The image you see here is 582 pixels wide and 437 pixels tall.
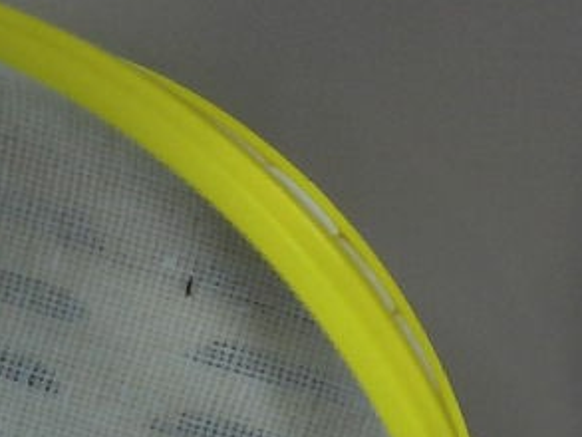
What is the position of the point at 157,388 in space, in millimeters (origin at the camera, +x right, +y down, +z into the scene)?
(-25, 32, 174)

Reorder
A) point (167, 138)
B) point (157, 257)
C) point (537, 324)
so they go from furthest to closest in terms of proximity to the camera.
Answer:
point (537, 324), point (157, 257), point (167, 138)

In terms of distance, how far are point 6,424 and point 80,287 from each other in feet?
0.103

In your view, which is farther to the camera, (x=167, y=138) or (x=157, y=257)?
(x=157, y=257)

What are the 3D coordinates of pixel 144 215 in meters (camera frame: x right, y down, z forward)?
(-0.026, 0.000, 0.168)

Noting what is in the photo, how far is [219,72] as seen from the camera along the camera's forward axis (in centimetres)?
24.2

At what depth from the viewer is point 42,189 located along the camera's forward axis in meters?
0.170

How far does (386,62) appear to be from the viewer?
234 mm

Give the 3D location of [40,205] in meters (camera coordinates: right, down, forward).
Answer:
(-0.044, -0.002, 0.171)

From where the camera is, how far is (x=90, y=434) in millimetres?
177

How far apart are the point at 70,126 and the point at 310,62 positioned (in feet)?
0.289

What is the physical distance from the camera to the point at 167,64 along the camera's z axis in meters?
0.244

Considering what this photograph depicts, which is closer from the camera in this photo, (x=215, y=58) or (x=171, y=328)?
(x=171, y=328)

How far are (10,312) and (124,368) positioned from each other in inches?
0.91

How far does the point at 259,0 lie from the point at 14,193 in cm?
9.5

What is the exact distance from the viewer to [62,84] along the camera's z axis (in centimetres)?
13.3

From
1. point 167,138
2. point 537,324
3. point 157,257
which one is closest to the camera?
point 167,138

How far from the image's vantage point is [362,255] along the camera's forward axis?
0.539ft

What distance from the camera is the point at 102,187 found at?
16.8cm

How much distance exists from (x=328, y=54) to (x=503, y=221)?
6.1 centimetres

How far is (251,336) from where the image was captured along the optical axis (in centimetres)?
17.4

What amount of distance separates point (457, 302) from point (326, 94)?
6.2 cm
